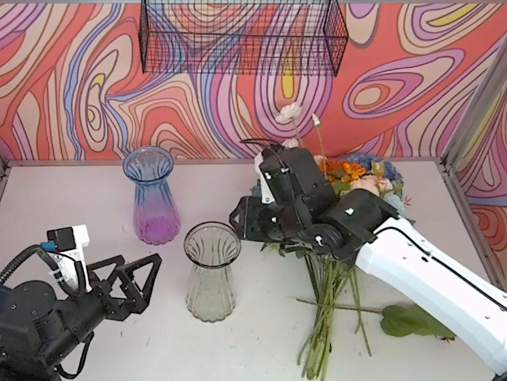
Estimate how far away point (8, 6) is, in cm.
96.0
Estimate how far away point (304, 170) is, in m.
0.58
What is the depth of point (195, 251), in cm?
84.2
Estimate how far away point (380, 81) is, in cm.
112.1
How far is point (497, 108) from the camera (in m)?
1.10
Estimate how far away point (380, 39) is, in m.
1.04
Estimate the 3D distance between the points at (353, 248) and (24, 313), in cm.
37.9
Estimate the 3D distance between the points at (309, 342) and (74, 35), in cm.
79.8
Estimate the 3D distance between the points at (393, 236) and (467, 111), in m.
0.84
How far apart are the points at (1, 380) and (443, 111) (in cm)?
114.2
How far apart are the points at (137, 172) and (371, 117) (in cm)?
61.5
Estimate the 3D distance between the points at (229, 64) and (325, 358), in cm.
66.8
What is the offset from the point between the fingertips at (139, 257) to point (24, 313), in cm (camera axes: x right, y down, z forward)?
-10.4, 4.2, -18.7
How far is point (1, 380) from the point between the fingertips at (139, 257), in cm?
25.1
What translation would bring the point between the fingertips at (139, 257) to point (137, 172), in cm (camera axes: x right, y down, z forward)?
-3.8, -14.7, 24.6
